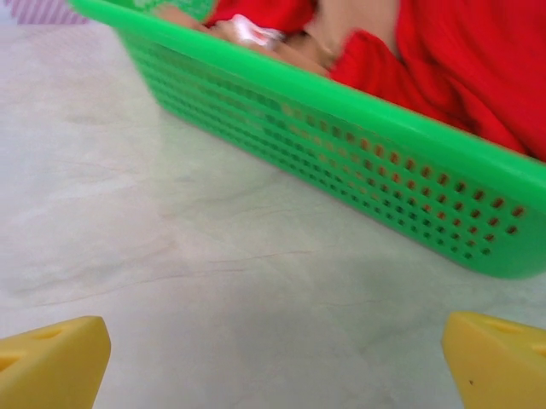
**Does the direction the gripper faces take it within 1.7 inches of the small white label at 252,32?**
No.

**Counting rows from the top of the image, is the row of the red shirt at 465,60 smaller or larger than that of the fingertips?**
Smaller.

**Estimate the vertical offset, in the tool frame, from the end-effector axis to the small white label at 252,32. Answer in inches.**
Up 3.0 inches.

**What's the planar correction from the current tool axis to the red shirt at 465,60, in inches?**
Right 3.5 inches; up 2.6 inches.

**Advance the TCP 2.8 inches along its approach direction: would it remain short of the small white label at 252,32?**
Yes.

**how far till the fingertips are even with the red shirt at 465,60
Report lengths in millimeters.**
Roughly 99 millimeters.

